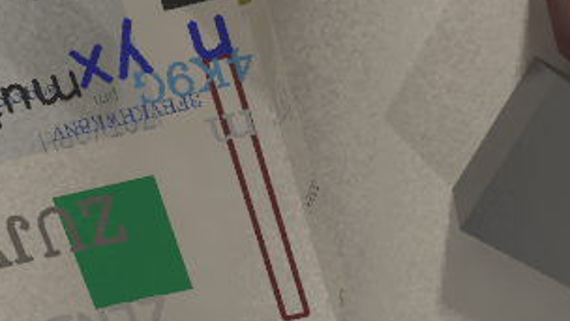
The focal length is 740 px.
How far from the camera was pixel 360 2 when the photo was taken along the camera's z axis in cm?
17.4

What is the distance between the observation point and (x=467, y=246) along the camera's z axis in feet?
0.62

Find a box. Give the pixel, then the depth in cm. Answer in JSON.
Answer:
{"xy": [40, 117], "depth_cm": 16.7}

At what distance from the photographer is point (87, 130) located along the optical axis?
0.544 ft

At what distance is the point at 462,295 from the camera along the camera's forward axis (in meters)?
0.19

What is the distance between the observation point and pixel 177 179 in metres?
0.17

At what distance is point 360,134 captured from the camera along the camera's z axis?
18.4cm

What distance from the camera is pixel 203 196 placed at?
16.7 cm

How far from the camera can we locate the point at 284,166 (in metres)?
0.16
